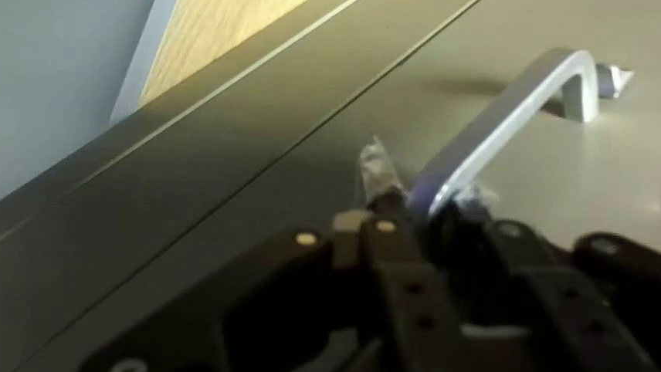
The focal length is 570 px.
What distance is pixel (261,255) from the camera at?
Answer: 11.4 cm
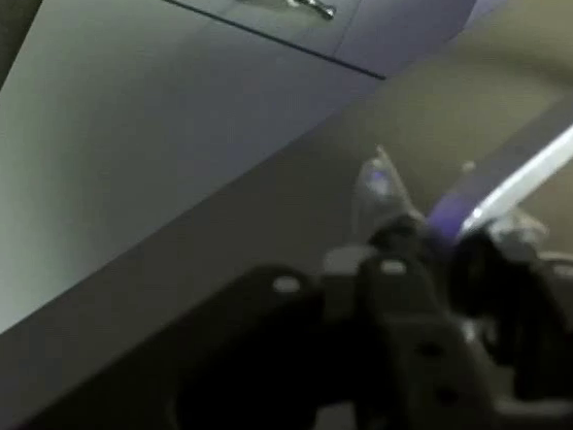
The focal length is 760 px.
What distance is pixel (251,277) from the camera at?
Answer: 12.1 cm
